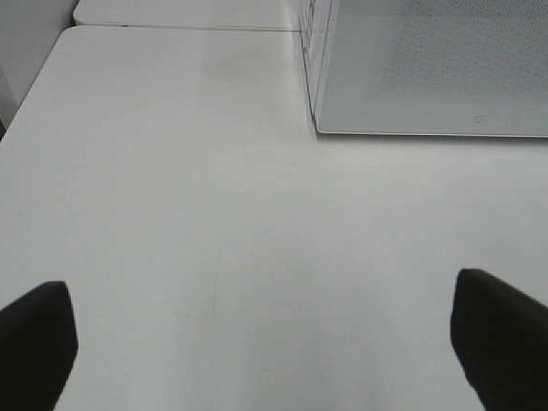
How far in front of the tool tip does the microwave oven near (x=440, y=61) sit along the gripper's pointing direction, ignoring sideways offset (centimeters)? 36.9 cm
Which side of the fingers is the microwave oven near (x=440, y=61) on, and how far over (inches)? right by 7.2 in
